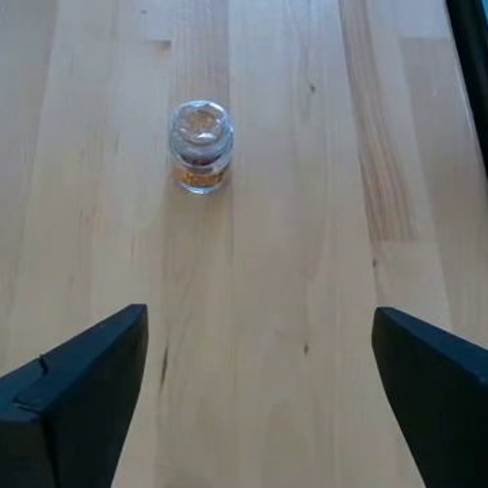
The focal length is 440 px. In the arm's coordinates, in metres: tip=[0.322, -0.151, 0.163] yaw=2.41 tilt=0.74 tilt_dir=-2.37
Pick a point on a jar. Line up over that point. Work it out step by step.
Jar: at (201, 143)
Going straight down, the gripper lands at: (220, 386)
Error right in the image: about -0.013 m
Error up in the image: about 0.133 m
Image right, in the arm's axes = (cos(yaw), sin(yaw)) = (cos(2.41), sin(2.41)) = (-0.744, 0.668)
Image up, in the arm's axes = (-sin(yaw), cos(yaw)) = (-0.668, -0.744)
Move = error right * image right + error up * image up = -0.013 * (-0.744, 0.668) + 0.133 * (-0.668, -0.744) = (-0.079, -0.108) m
Goal = tip + move = (0.322, -0.151) + (-0.079, -0.108) = (0.243, -0.259) m
Length of the move = sqrt((-0.079)^2 + (-0.108)^2) = 0.134 m
Lined up to begin with (within 0.02 m)? 0.134 >= 0.02, so no
